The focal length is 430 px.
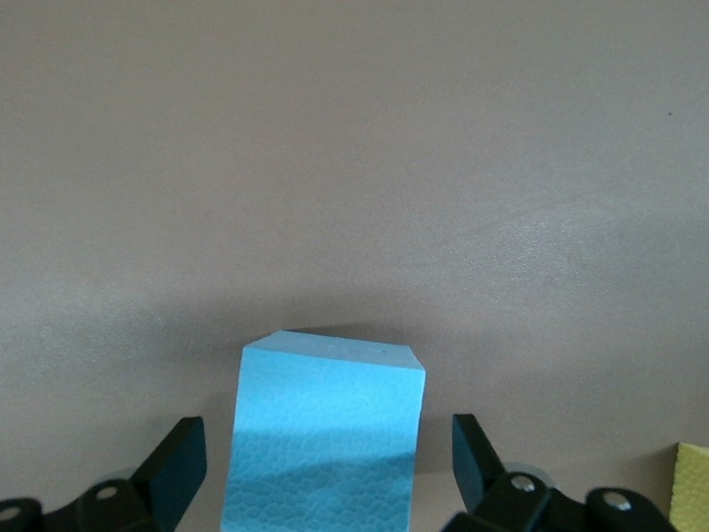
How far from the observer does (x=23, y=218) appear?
0.205 meters

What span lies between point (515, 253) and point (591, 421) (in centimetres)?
8.2

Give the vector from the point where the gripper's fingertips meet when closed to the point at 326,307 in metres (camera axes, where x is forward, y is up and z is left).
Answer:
(0.033, 0.042, 0.003)

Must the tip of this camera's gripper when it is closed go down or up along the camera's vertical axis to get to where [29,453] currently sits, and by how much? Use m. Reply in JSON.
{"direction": "down", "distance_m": 0.027}

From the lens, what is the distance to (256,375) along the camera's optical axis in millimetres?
137

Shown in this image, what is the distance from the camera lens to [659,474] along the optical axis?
0.616 ft

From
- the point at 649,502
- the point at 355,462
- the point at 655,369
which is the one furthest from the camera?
the point at 655,369

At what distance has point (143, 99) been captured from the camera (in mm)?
206

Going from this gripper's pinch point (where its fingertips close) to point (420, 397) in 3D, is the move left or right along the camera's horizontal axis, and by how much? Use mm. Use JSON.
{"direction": "right", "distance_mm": 31}

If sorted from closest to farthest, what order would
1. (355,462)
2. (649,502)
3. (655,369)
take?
(649,502)
(355,462)
(655,369)

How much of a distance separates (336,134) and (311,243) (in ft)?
0.172

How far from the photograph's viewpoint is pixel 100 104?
0.679 ft

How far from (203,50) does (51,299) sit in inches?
5.51

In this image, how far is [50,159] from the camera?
0.206 metres

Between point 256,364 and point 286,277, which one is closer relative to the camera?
point 256,364

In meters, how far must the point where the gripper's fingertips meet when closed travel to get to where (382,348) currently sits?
0.037

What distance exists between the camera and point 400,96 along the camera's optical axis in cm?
20.2

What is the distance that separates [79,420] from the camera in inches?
7.77

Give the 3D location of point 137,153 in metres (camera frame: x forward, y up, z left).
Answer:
(0.205, 0.055, 0.105)

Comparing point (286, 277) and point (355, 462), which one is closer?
point (355, 462)

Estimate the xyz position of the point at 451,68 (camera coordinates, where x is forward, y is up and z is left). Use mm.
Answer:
(202, 94, -45)

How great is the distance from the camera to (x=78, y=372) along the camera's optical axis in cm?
19.9

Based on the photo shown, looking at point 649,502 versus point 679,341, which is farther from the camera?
point 679,341

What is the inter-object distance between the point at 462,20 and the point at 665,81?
0.323 ft

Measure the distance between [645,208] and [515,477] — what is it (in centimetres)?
15.0

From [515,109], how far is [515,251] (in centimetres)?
6.7

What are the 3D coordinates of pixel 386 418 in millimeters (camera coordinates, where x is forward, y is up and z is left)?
(134, -47, -9)
